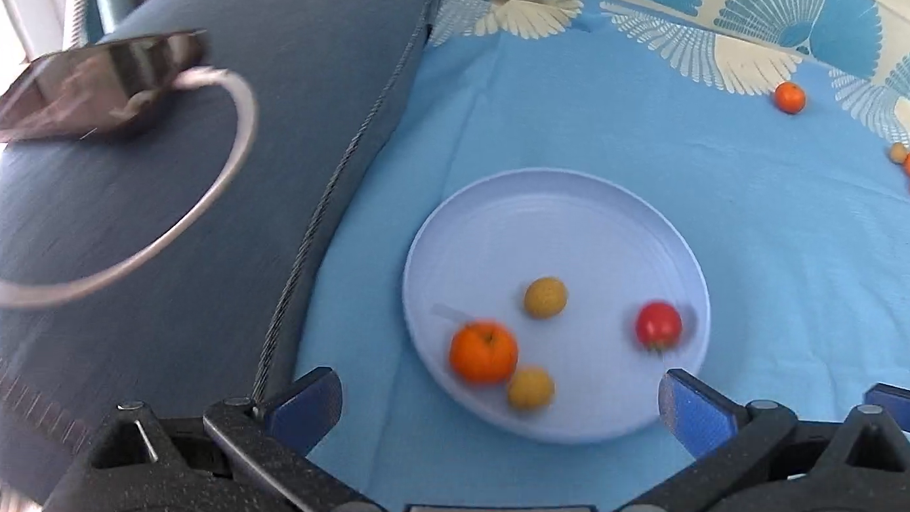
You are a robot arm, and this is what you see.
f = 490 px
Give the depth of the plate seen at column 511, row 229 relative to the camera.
I'd estimate 34.3 cm.
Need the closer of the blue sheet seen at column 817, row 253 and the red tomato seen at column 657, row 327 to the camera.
The red tomato is the nearer one.
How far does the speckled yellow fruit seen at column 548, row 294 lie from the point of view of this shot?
About 30.6 cm.
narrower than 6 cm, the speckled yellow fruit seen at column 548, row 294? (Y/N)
Y
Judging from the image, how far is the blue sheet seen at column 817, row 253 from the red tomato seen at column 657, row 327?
That's roughly 20.6 cm.
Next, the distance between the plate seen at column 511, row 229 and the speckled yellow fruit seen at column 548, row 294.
It's about 6.1 cm.
